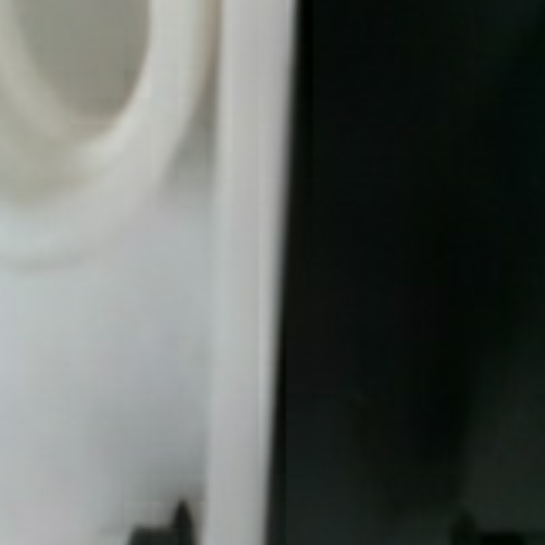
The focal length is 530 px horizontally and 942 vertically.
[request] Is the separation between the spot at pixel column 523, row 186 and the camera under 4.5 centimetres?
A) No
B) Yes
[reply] A
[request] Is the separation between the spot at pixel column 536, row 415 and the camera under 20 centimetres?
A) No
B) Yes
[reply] B
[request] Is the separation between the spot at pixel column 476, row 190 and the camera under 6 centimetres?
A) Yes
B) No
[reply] B
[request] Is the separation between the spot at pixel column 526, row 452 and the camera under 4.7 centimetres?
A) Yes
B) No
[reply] B
